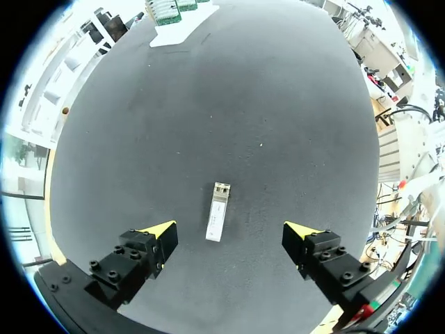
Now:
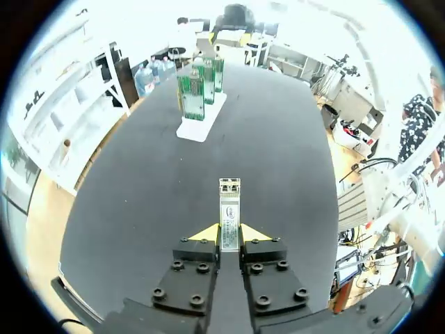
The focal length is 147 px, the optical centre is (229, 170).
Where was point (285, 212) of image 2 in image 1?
[302, 121]
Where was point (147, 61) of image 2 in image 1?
[142, 13]
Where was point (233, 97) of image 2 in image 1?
[226, 7]
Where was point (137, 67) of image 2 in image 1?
[131, 20]
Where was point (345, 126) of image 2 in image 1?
[369, 74]
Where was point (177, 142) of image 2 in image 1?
[149, 51]
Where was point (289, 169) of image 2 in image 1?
[305, 67]
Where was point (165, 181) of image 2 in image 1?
[127, 93]
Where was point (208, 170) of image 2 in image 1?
[181, 67]
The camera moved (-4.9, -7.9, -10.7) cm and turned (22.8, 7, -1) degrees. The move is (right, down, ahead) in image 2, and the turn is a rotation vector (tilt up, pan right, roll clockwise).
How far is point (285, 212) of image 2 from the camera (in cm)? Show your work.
Match in image 1: (302, 121)
Lens distortion: too large to triangulate
Depth ≈ 27.9 cm
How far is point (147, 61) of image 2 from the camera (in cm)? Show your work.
Match in image 1: (142, 13)
Lens distortion: too large to triangulate
Depth ≈ 170.5 cm
